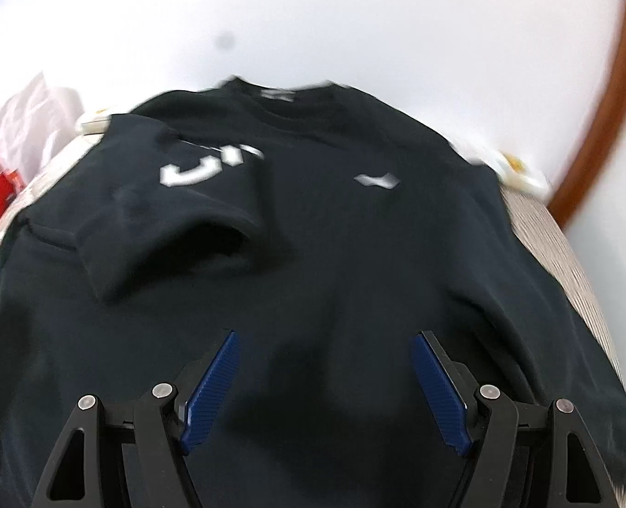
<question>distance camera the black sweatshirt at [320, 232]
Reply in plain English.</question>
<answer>From the lens, the black sweatshirt at [320, 232] is about 24.6 centimetres away.</answer>
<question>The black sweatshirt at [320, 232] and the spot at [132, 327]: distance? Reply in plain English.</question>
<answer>distance from the black sweatshirt at [320, 232] to the spot at [132, 327] is roughly 17.2 centimetres</answer>
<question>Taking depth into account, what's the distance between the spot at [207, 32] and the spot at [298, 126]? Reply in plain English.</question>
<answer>A straight line from the spot at [207, 32] to the spot at [298, 126] would be 23.0 centimetres long.</answer>
